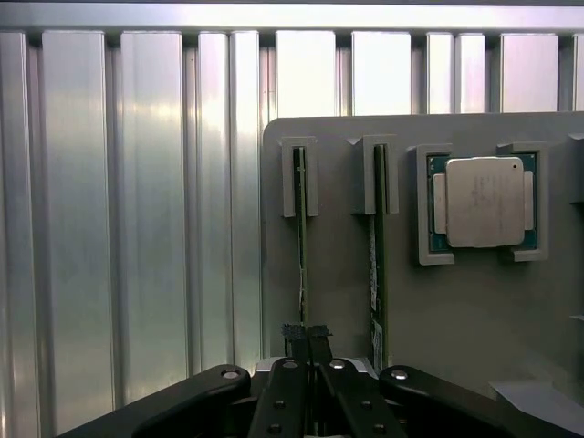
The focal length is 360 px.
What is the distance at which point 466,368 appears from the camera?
186 millimetres

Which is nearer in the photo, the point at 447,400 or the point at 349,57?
the point at 447,400

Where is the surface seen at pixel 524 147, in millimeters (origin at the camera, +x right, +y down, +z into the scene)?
(113, -37, 172)

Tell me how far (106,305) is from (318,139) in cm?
14.0

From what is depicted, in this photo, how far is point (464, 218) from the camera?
0.169 metres

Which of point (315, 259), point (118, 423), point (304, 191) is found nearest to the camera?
point (118, 423)

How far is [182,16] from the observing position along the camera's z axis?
18.4 cm

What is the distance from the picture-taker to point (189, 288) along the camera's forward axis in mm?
190

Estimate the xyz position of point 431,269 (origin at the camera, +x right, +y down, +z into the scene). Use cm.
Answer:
(7.1, 2.4, 18.3)

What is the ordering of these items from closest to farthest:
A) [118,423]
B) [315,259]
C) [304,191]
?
1. [118,423]
2. [304,191]
3. [315,259]

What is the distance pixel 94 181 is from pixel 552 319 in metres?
0.250

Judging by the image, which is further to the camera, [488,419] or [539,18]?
[539,18]

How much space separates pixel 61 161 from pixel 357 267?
0.162 metres

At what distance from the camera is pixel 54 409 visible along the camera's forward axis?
0.621 feet

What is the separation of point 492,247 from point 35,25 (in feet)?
0.853

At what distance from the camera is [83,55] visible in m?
0.183

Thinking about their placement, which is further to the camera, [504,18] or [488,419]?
[504,18]

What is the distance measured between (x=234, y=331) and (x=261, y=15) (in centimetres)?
16.6

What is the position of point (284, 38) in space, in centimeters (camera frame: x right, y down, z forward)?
(-0.4, -9.6, 18.6)

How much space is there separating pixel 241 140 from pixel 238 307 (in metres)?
0.088

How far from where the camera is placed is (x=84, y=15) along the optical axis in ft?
0.597

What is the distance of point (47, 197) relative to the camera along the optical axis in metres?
0.185

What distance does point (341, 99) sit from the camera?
189mm
